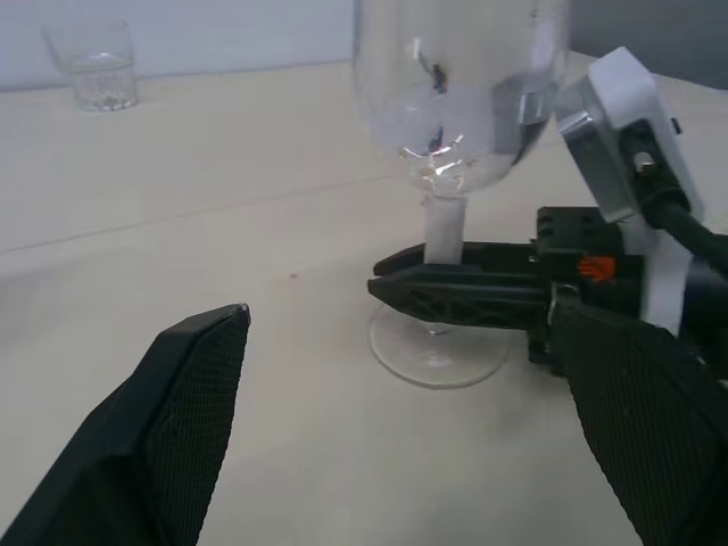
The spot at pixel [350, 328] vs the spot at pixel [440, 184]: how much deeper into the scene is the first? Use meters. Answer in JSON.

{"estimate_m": 0.068}

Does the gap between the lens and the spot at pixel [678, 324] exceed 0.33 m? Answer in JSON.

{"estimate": false}

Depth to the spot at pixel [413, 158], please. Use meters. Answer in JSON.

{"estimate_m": 0.168}

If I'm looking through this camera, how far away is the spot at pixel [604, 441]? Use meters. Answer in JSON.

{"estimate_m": 0.081}

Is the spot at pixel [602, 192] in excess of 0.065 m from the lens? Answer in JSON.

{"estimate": true}

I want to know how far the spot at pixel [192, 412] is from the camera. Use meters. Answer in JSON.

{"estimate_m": 0.070}

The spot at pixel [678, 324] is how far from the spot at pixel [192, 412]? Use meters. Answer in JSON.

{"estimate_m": 0.160}

